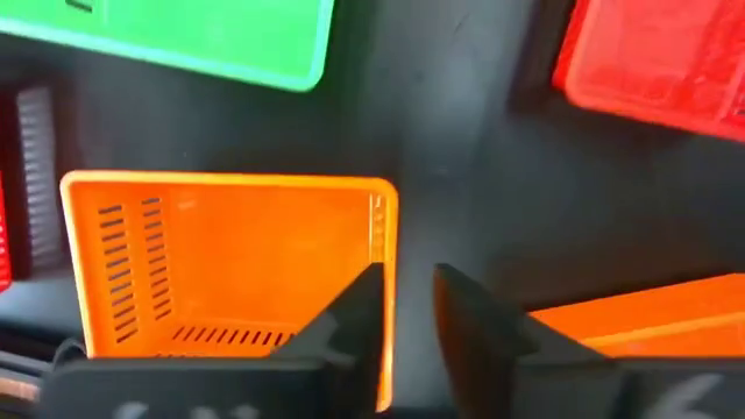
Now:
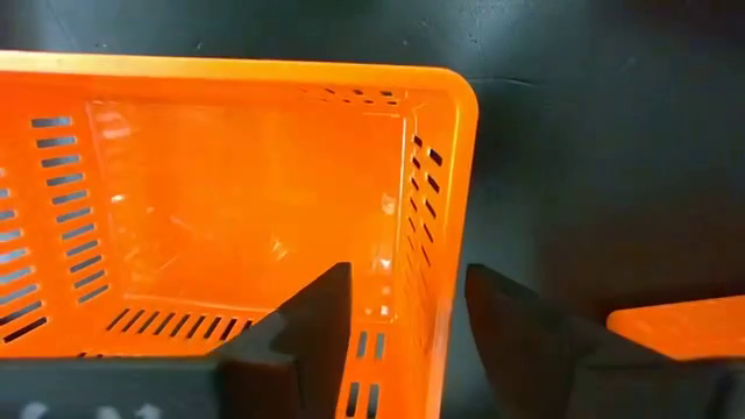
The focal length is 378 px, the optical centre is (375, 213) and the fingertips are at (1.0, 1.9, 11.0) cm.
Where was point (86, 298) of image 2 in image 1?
[159, 317]
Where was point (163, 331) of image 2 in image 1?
[212, 341]
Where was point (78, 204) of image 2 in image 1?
[160, 256]
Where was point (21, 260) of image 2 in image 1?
[129, 289]
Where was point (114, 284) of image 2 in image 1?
[176, 308]
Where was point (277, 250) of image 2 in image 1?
[289, 285]
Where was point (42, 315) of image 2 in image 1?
[136, 327]
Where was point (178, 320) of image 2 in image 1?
[220, 332]
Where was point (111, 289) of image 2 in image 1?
[173, 311]
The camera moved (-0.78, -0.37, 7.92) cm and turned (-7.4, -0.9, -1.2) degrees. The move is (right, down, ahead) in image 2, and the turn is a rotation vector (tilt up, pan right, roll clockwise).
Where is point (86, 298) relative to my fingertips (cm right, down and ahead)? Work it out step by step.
Match in image 1: (159, 317)
Lens distortion: small
With the camera's turn undone = (159, 317) rotated by (7.4, 0.9, 1.2) degrees = (171, 261)
Shift in x = 171 - 86 = 85 px
Pixels from centre = 171 - 375 = -204 px
Depth = (focal length × move right - pixels from centre × move ahead) / shift = (378 × (-0.78) - (-204) × 7.92) / 85 = (-294.84 - (-1615.68)) / 85 = 1320.84 / 85 = 15.5 cm
Right of the camera ≈ -12.0 cm
Down from the camera ≈ 3.5 cm
Offset = (right, down, depth) - fingertips = (-12.0, 3.5, 15.5) - (1.0, 1.9, 11.0) = (-13.0, 1.6, 4.5) cm
Between the fingers? no
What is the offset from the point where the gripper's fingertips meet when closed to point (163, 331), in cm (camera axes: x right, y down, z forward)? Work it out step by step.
Match in image 1: (212, 341)
Lens distortion: small
With the camera's turn undone = (212, 341) rotated by (7.4, 0.9, 1.2) degrees = (222, 285)
Shift in x = 222 - 163 = 59 px
Pixels from centre = 222 - 375 = -153 px
Depth = (focal length × move right - pixels from centre × move ahead) / shift = (378 × (-0.78) - (-153) × 7.92) / 59 = (-294.84 - (-1211.76)) / 59 = 916.92 / 59 = 15.5 cm
Right of the camera = (x - centre x) × depth / focal length = (163 - 375) × 15.5 / 378 = -8.7 cm
Down from the camera = (y - centre y) × depth / focal length = (331 - 213) × 15.5 / 378 = 4.8 cm
Offset = (right, down, depth) - fingertips = (-8.7, 4.8, 15.5) - (1.0, 1.9, 11.0) = (-9.7, 2.9, 4.5) cm
Between the fingers? no
